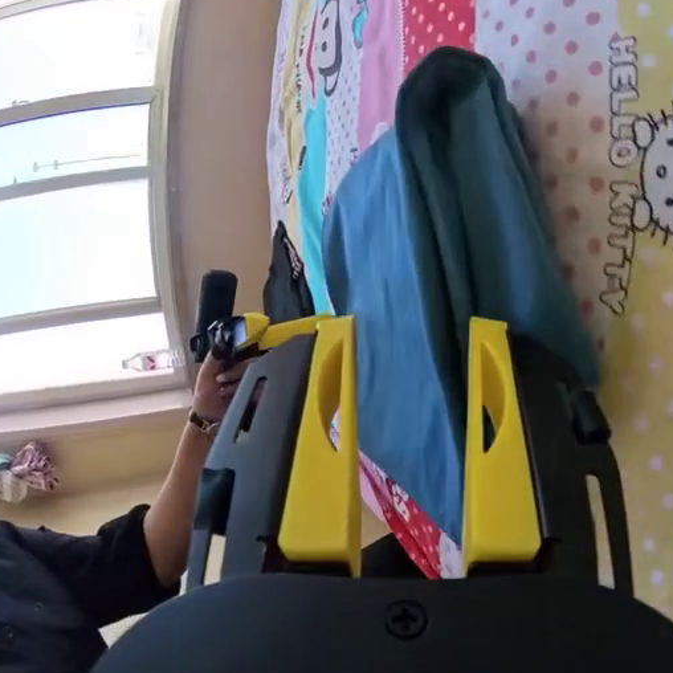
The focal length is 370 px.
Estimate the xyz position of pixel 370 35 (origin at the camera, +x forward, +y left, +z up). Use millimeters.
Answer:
(341, -25, 341)

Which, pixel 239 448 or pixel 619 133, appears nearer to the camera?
pixel 239 448

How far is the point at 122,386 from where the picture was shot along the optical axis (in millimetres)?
1474

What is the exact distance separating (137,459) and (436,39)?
170.0cm

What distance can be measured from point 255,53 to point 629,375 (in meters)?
1.421

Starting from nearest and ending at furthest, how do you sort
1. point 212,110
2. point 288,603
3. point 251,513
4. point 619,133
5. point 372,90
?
1. point 288,603
2. point 251,513
3. point 619,133
4. point 372,90
5. point 212,110

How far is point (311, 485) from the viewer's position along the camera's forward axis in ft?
0.238

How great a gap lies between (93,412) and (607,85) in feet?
5.747

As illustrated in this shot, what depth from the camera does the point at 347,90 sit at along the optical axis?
418 millimetres

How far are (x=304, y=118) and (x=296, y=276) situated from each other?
29.0cm

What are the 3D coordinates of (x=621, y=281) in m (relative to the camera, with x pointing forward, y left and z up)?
(0.138, -0.131, 0.026)

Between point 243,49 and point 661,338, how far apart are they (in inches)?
56.32

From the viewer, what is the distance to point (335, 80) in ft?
1.484

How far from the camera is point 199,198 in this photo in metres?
1.234

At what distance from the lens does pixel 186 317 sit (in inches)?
55.00

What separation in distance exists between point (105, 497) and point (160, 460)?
0.291 metres

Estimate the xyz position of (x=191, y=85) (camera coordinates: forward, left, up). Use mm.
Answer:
(1065, 523, 837)

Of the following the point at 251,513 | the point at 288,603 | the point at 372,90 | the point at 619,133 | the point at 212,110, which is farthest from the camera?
the point at 212,110

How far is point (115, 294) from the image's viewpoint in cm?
140.8

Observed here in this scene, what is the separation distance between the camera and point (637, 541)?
0.136 metres

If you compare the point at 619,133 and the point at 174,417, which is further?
the point at 174,417

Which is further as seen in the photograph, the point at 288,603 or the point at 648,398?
the point at 648,398

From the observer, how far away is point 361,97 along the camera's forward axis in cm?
38.5
